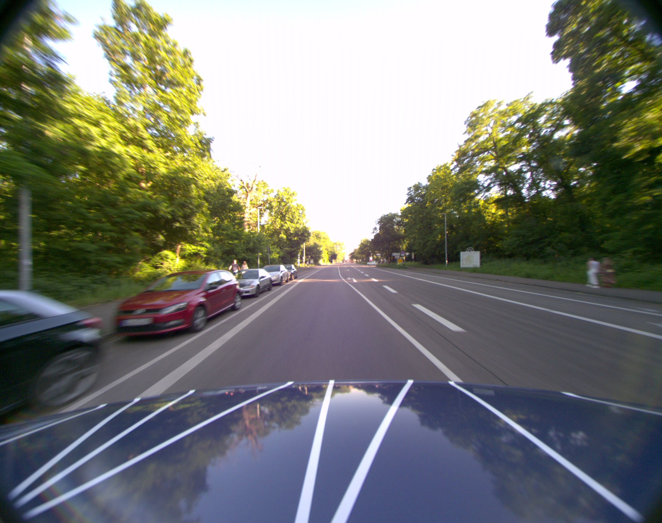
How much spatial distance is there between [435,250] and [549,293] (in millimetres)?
34854

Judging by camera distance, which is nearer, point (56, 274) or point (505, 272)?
point (56, 274)

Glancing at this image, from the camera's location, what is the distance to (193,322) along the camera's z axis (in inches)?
205

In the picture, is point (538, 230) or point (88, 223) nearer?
point (88, 223)

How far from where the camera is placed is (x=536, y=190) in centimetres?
2302

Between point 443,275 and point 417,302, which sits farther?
point 443,275

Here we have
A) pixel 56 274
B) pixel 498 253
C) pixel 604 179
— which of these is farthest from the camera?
pixel 498 253

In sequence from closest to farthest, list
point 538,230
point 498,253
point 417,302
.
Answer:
point 417,302
point 538,230
point 498,253

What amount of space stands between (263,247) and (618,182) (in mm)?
29168

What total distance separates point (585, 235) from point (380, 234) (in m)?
33.5

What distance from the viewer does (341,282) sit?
18206 millimetres

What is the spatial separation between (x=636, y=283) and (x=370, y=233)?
144 feet

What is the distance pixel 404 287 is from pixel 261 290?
25.9 feet

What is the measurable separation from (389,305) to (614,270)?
12.8m

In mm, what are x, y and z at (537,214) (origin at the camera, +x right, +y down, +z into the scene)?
(22610, -5402, 25601)

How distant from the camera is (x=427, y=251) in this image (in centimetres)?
4301

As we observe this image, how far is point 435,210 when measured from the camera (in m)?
39.8

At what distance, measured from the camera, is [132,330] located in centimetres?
451

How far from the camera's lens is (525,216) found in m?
25.5

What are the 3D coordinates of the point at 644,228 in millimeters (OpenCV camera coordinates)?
(18567, -2098, 13827)

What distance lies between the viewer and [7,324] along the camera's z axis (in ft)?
7.70

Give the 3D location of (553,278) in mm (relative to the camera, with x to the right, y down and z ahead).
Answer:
(15426, 1040, 16181)

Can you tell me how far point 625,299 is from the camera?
9.13 metres
